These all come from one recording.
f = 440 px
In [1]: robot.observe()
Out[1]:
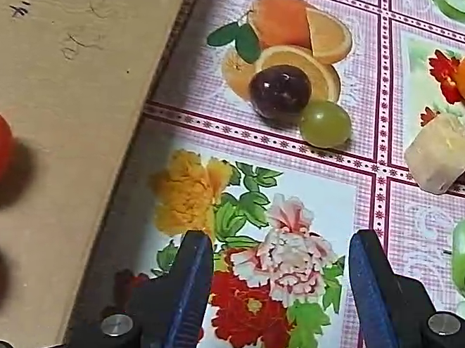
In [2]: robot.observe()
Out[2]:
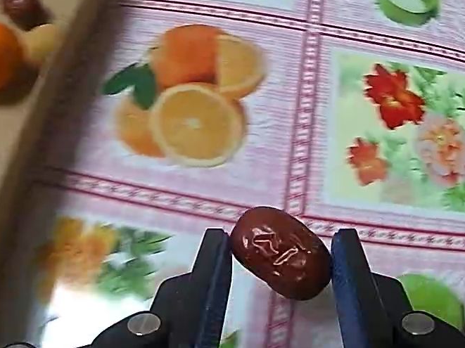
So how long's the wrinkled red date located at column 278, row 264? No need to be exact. 0.03 m.
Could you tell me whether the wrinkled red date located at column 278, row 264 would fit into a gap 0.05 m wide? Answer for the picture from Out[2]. Yes.
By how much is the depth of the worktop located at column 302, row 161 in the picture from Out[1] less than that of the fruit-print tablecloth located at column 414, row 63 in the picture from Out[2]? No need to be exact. 0.04 m.
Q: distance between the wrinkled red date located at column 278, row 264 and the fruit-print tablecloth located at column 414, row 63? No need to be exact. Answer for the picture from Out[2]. 0.17 m.
